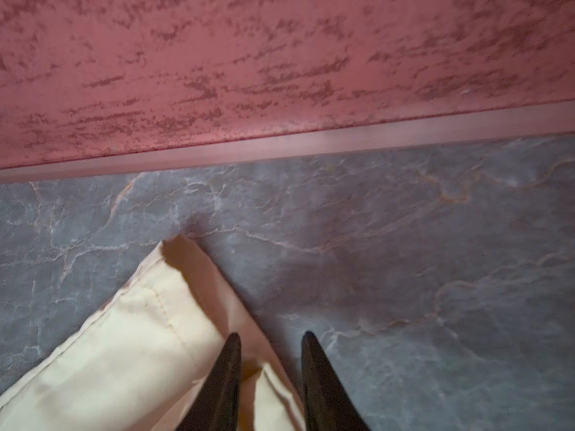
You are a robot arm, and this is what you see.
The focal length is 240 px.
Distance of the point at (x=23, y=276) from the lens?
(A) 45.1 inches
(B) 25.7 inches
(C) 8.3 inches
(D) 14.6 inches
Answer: C
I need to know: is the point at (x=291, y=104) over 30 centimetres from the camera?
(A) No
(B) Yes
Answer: A
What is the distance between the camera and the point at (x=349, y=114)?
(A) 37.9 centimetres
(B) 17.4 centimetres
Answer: B
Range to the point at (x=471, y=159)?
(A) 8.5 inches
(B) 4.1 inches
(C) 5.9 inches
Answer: C
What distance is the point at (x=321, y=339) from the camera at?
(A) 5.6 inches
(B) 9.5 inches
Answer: A
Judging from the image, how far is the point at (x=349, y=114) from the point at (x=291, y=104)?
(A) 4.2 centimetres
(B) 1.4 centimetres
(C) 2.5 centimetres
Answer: A
